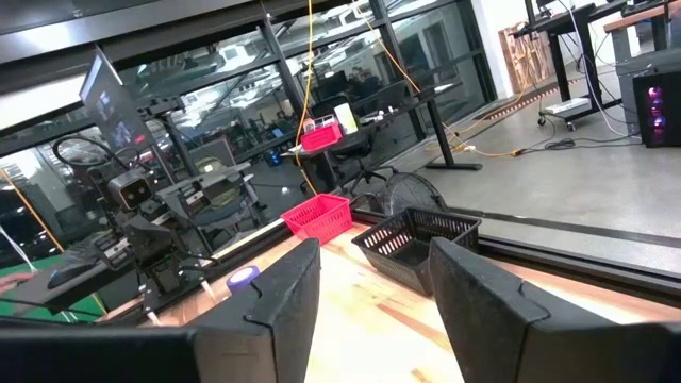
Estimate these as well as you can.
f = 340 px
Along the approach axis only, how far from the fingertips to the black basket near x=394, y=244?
Around 37.1 cm.
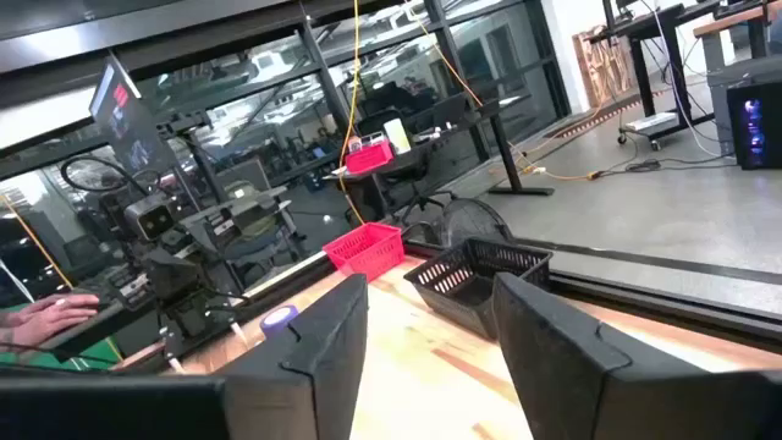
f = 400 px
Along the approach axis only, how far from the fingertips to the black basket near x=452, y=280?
Around 37.1 cm.
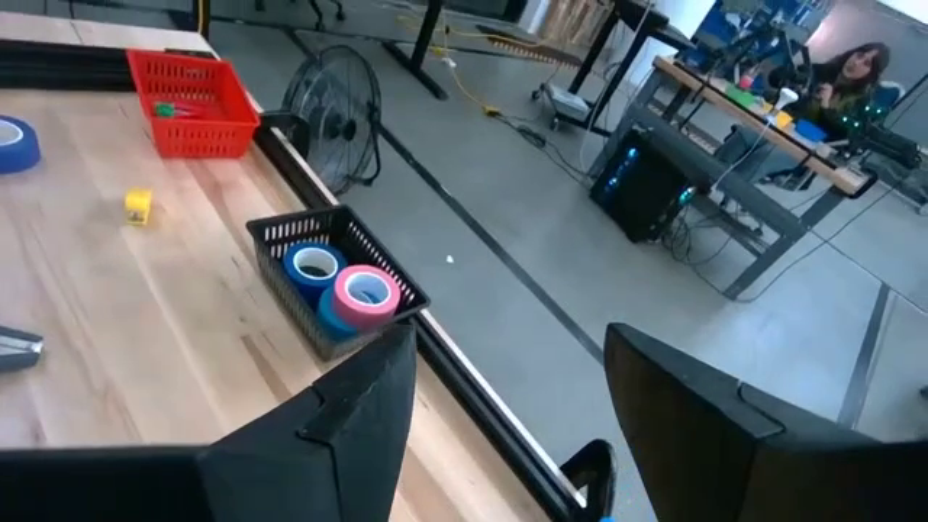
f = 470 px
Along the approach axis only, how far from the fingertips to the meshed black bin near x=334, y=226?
Around 39.2 cm.
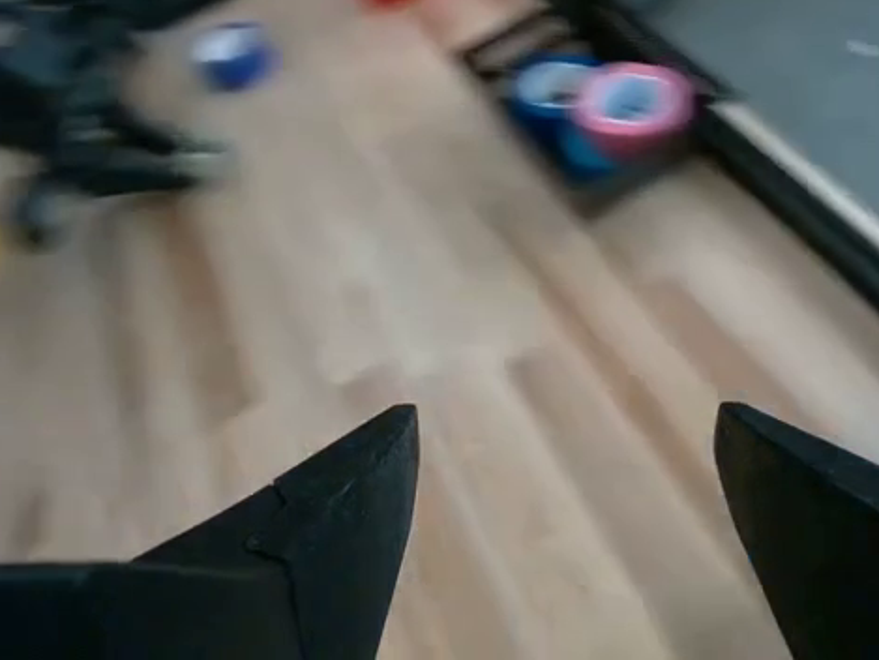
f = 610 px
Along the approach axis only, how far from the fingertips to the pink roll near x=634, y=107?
Around 29.1 cm.
